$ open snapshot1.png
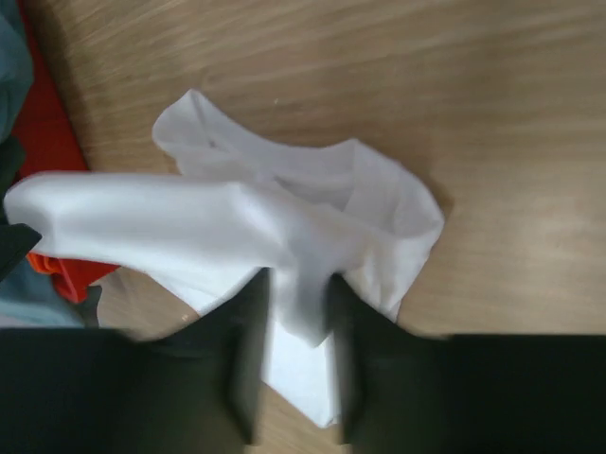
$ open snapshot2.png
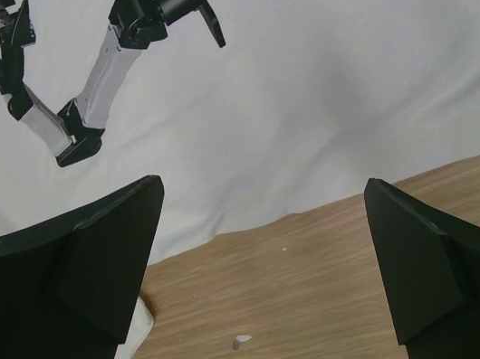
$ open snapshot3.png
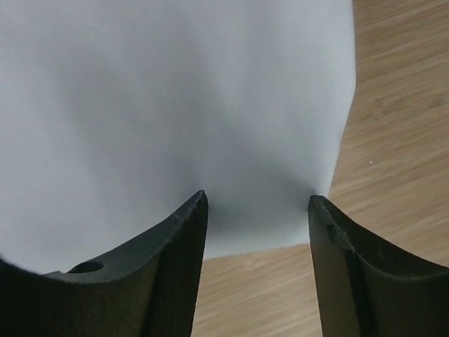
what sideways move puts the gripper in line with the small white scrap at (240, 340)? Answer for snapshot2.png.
left 23 millimetres

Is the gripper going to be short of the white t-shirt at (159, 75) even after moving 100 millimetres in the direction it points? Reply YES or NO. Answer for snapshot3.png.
NO

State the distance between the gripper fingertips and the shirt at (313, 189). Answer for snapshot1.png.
96 millimetres

